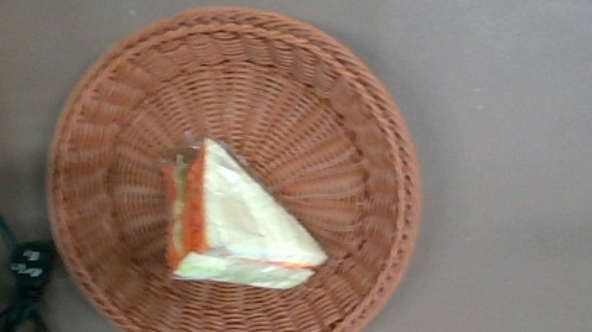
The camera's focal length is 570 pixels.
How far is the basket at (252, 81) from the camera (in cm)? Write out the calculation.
Physical span: about 28.9 cm
Edge pixels: (49, 189), (418, 189)
Span in the image = 418 - 49 = 369 px
Distance from the camera = focal length * physical span / span in the image = 570 * 28.9 / 369 = 44.6 cm
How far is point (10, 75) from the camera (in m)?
0.478
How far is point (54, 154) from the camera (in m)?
0.441
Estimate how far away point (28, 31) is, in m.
0.465
